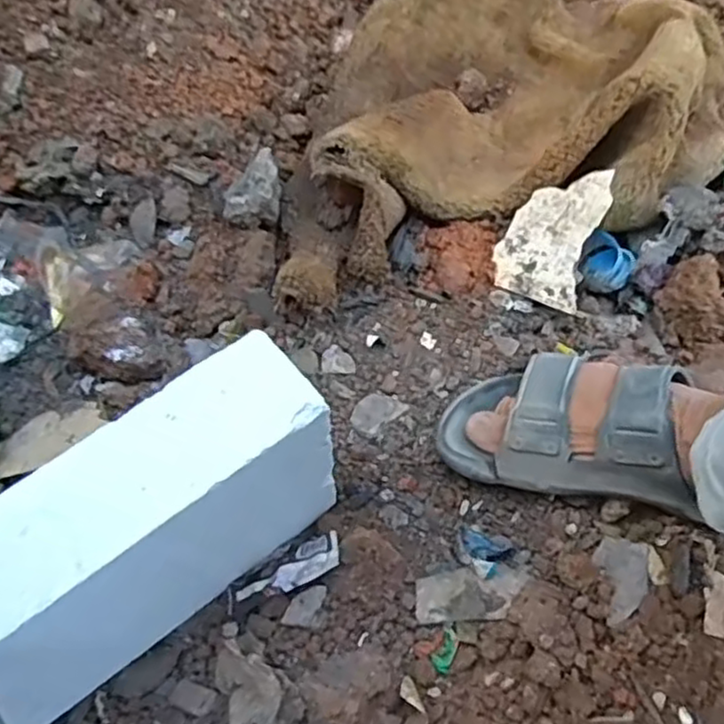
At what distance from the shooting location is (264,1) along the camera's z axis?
2.982ft

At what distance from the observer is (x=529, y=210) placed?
730 millimetres

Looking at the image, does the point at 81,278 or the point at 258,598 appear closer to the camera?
the point at 258,598

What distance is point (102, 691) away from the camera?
56.2cm

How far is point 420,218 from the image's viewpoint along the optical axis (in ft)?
2.50

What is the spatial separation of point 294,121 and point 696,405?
53.0cm

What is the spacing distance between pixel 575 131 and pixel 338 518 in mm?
441

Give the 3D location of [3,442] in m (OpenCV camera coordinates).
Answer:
(-0.331, 0.078, 0.683)

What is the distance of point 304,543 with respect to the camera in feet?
1.94

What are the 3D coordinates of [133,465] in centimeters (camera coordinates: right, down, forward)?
(-13.5, 6.3, 43.1)

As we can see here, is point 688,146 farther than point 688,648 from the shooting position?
Yes

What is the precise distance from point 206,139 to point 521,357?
0.41 metres

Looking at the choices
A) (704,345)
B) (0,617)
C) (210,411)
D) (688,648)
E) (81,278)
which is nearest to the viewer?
(0,617)

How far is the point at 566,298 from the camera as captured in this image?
69.0 cm

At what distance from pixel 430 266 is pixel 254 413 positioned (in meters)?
0.34

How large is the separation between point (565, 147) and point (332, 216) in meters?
0.24

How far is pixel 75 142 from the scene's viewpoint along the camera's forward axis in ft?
2.65

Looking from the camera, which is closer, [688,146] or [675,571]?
[675,571]

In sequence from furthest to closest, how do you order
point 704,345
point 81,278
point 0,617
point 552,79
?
point 552,79, point 81,278, point 704,345, point 0,617

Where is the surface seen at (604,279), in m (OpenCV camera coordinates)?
(0.249, -0.083, 0.725)

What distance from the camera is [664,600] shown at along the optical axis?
1.761 ft

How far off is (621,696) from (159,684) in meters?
0.36

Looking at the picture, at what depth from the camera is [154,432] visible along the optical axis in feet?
1.44
